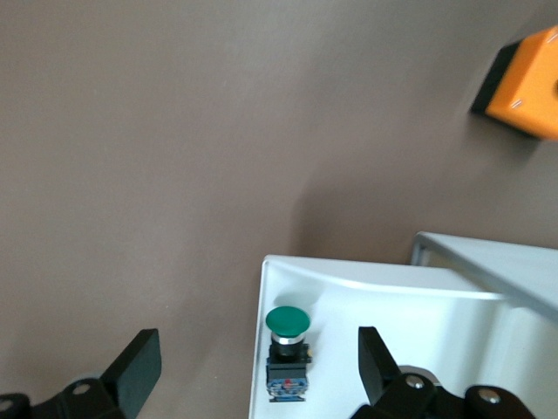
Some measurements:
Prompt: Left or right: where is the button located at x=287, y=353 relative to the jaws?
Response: Right

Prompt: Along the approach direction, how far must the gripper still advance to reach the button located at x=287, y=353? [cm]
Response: ~11.4 cm

